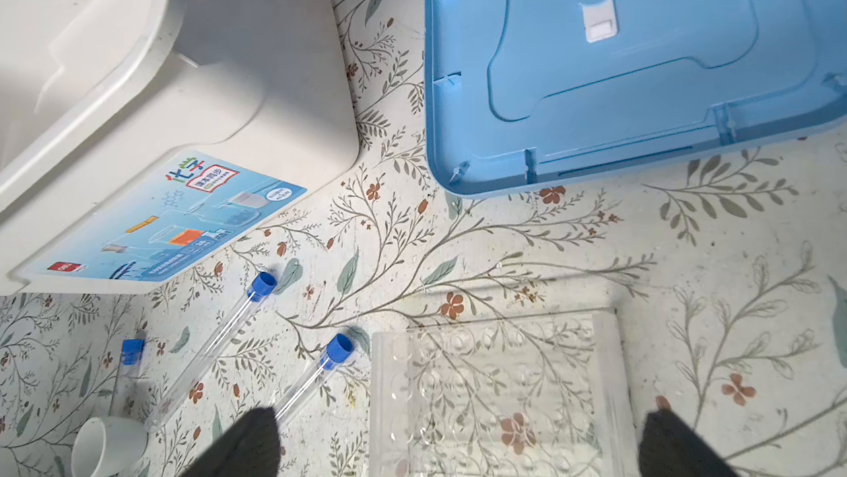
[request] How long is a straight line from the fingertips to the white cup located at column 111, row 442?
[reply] approximately 39.5 cm
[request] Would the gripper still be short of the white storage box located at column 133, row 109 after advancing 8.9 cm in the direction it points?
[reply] yes
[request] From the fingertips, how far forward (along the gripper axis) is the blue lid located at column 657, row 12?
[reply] approximately 21.5 cm
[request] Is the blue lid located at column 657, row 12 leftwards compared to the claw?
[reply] no
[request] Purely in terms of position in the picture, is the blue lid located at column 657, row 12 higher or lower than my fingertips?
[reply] higher
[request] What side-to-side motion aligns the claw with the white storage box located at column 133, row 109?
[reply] left by 15.9 cm
